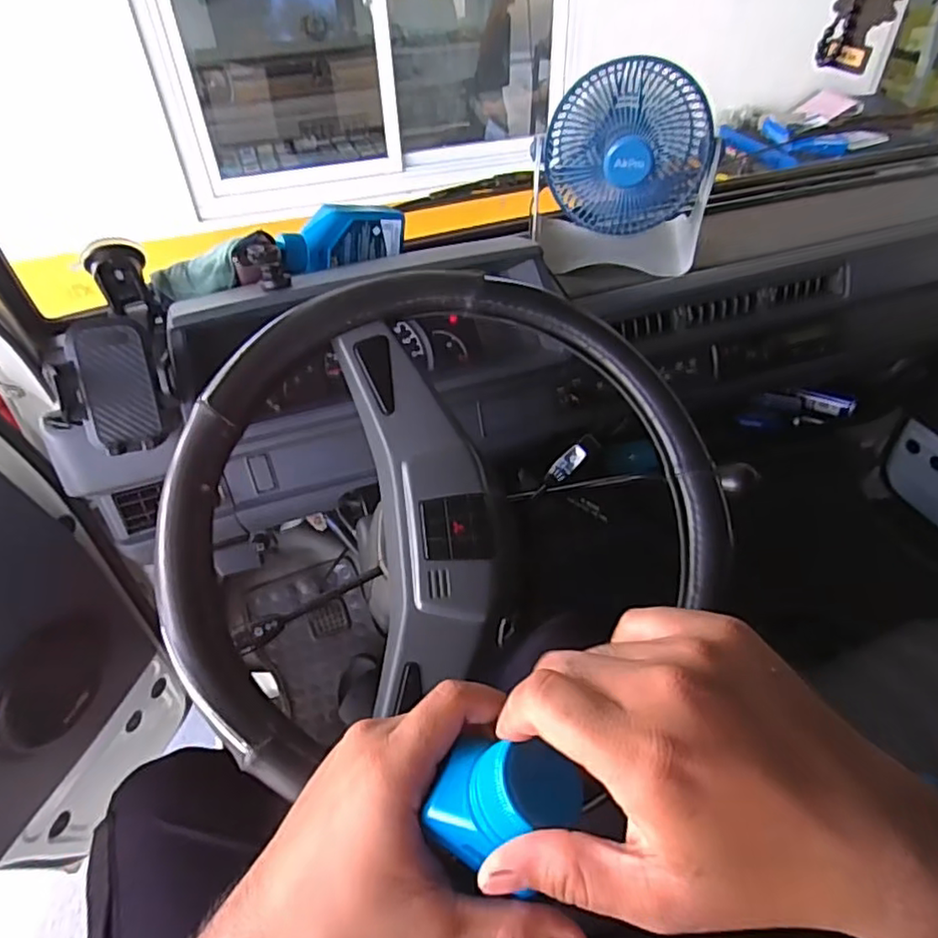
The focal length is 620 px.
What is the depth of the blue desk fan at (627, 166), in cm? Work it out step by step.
Edges: (643, 54), (644, 273)
True size ~ 24.6 cm
Size in the image = sqrt((644 - 643)**2 + (273 - 54)**2) = 219 px
Distance = focal length * true size / size in the image = 620 * 24.6 / 219 = 69.6 cm
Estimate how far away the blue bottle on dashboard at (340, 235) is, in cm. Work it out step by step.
Edges: (278, 247), (404, 220)
True size ~ 14.5 cm
Size in the image = sqrt((404 - 278)**2 + (247 - 220)**2) = 129 px
Distance = focal length * true size / size in the image = 620 * 14.5 / 129 = 69.7 cm
